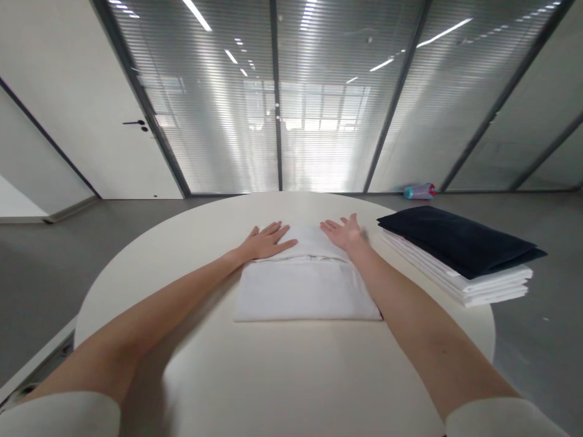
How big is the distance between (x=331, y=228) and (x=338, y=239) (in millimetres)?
68

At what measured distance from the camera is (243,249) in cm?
40.8

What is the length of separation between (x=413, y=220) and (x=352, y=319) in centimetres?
28.6

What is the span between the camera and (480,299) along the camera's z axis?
1.042 feet

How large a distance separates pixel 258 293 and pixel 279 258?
0.358 feet

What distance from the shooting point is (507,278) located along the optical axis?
12.65 inches

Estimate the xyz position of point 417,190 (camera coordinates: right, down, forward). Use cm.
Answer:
(154.6, -44.7, 227.5)

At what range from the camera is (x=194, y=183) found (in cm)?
416.2

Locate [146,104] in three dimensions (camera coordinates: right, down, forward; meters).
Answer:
(-1.165, -1.218, 1.618)

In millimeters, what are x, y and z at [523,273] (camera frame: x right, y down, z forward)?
(416, 131, 324)

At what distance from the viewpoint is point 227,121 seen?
11.624 ft

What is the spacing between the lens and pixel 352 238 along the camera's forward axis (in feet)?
1.402

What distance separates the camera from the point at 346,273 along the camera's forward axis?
368mm

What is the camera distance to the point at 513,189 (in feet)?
9.675

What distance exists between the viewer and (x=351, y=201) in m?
0.732
